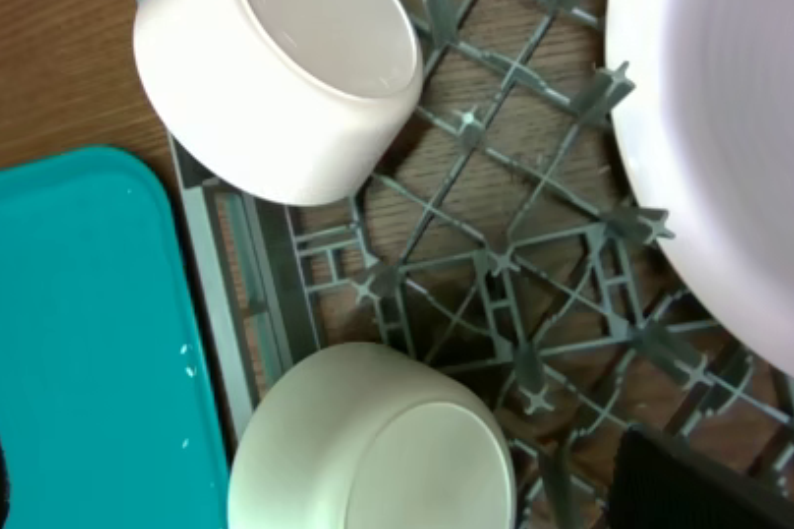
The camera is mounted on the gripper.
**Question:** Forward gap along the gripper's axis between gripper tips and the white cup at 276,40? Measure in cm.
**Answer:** 14.4 centimeters from the fingertips.

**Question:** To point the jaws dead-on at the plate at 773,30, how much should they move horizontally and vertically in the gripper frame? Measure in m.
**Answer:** To line the gripper up with the plate at 773,30 in its own frame, it should move 0.167 meters to the right and 0.040 meters up.

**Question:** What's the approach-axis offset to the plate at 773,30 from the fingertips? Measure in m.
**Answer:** Looks like 0.166 meters.

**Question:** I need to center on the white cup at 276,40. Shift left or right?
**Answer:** For the white cup at 276,40, it's left.

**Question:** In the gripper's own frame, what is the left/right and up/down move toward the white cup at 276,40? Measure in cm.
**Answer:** It's 1.1 centimeters to the left and 3.9 centimeters up in the gripper's frame.

